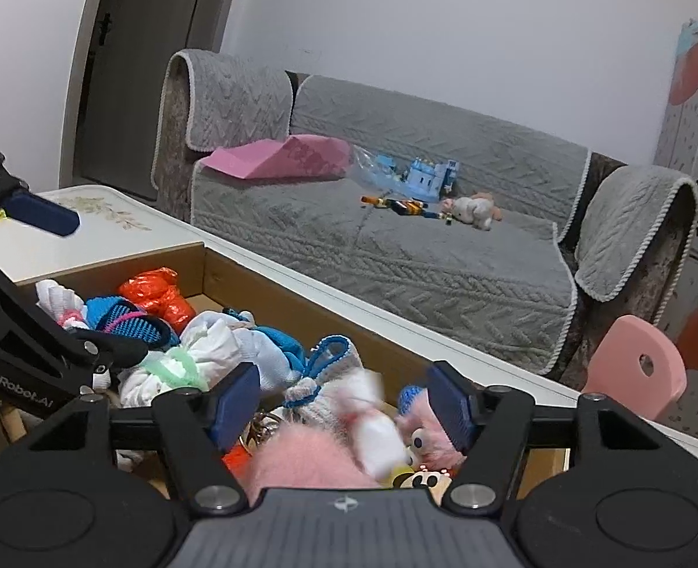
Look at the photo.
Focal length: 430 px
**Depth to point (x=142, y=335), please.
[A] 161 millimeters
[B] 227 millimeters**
[B] 227 millimeters

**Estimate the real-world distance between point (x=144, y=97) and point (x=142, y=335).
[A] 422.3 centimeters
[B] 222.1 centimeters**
[B] 222.1 centimeters

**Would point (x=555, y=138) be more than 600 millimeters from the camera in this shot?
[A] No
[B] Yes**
[B] Yes

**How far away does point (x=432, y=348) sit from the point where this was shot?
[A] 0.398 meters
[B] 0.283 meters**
[A] 0.398 meters

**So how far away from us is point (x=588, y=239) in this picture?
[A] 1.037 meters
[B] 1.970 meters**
[A] 1.037 meters

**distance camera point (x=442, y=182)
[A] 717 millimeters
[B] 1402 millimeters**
[B] 1402 millimeters

